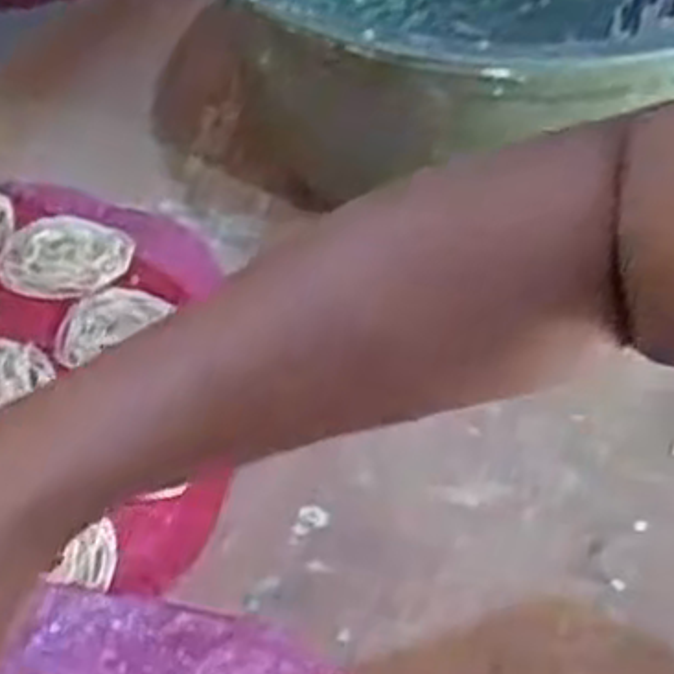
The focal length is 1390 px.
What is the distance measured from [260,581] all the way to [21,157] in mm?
367

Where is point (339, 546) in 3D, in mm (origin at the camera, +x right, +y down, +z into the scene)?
(1, 99, 668)

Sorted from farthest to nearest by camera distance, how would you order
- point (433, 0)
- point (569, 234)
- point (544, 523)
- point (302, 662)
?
point (433, 0)
point (544, 523)
point (302, 662)
point (569, 234)

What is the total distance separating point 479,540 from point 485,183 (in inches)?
11.11

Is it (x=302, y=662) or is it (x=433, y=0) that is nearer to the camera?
(x=302, y=662)

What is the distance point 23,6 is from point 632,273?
0.88 m

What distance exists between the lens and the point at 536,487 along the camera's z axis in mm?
693

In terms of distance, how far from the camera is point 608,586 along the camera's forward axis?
654 millimetres

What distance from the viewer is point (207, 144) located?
3.003ft

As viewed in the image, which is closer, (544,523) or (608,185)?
(608,185)

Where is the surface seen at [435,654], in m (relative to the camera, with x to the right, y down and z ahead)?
(0.043, 0.139, 0.619)

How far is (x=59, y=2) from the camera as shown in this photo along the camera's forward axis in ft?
3.76

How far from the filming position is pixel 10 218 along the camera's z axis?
0.83 m

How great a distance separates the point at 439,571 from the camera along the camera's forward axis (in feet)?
2.16

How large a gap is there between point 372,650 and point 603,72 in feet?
0.97

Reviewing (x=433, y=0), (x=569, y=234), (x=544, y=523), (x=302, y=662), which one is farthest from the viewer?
(x=433, y=0)

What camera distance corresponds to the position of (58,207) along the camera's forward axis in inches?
33.25

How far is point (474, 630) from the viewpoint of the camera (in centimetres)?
62.9

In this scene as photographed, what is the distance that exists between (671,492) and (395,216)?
0.33m

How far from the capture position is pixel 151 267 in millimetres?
802

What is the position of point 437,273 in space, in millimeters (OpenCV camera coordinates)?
(30, -19, 419)

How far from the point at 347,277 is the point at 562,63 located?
30.0 centimetres

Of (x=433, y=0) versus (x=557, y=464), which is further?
(x=433, y=0)
